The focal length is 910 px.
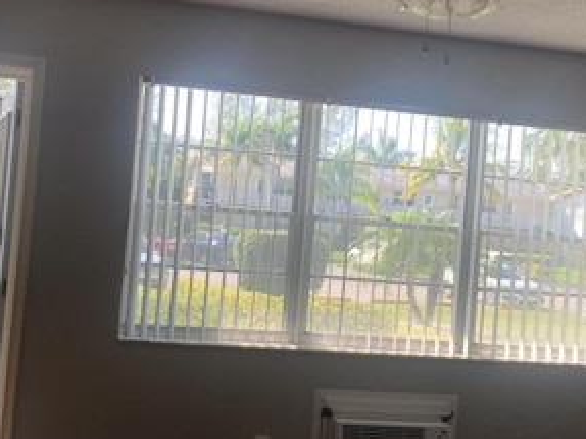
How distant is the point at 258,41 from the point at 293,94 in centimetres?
30

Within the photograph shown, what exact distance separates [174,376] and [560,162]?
2.26 metres

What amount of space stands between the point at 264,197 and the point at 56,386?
1283 mm

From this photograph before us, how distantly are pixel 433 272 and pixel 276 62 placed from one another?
130cm

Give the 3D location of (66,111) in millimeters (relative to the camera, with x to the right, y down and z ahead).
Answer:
(-1007, -480, 3937)

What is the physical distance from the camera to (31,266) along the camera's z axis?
3.89m

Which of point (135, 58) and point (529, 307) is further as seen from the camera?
point (529, 307)

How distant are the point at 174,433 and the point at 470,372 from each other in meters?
1.51

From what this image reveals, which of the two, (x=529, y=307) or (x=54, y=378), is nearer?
(x=54, y=378)

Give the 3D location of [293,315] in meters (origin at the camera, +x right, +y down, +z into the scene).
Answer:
(-0.01, 0.46, 4.35)

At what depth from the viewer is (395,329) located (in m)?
4.52

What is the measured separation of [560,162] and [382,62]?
3.61 feet

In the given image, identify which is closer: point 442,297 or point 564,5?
point 564,5

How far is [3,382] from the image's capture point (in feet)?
12.7

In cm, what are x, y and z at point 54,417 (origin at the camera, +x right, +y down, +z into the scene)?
(-106, 88, 394)

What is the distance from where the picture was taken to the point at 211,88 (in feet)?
13.6

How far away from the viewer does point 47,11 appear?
153 inches

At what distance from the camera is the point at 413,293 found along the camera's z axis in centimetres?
454

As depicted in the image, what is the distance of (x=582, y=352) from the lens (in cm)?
485

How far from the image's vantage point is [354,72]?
4391 millimetres

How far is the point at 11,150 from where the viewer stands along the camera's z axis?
402cm
